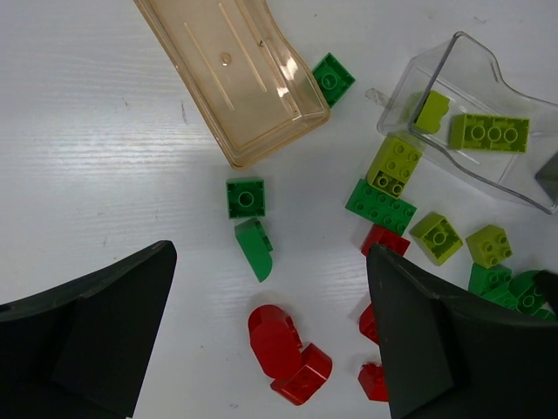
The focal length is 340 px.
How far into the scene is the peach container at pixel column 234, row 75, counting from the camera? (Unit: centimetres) 28.5 cm
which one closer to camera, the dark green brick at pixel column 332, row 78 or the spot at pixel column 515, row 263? the dark green brick at pixel column 332, row 78
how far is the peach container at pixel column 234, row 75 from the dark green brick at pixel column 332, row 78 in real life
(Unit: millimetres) 81 mm
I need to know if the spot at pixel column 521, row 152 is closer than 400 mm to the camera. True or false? true
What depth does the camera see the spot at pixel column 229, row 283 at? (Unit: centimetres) 32.4 cm
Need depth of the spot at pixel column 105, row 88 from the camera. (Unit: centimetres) 27.3 cm
